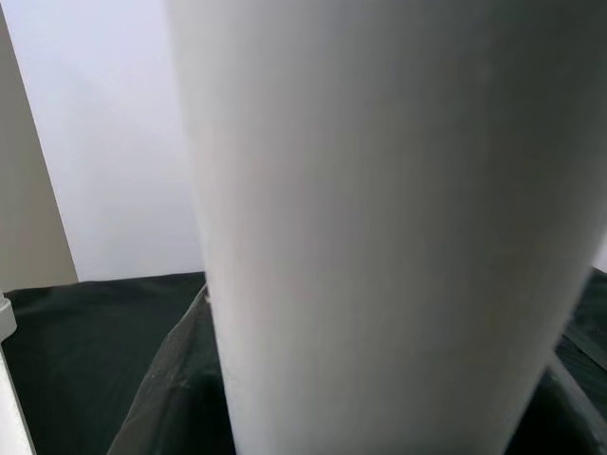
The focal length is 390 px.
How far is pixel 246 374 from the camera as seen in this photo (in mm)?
60

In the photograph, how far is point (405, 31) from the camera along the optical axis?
1.48 inches

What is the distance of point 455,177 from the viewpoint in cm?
4.2

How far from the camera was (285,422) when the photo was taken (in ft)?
0.198

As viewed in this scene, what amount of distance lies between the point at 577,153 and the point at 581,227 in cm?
1.2

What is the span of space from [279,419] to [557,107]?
0.057 meters

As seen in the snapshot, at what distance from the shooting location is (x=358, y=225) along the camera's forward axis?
0.045 meters

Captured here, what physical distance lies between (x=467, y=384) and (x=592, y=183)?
3.1 centimetres

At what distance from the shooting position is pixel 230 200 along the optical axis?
0.052 metres

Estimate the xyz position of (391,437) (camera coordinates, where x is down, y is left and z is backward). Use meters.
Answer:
(0.033, -0.013, -0.059)

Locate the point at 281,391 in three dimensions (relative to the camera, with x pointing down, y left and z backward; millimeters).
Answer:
(25, 3, -58)

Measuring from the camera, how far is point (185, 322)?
0.069 m

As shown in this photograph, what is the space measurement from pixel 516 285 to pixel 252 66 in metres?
0.042

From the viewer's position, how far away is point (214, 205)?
5.6 centimetres

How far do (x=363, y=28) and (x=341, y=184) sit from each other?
0.62 inches

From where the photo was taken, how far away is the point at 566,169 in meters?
0.044

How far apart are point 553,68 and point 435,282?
2.6cm

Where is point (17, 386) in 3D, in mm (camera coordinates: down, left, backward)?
(146, 253, -341)
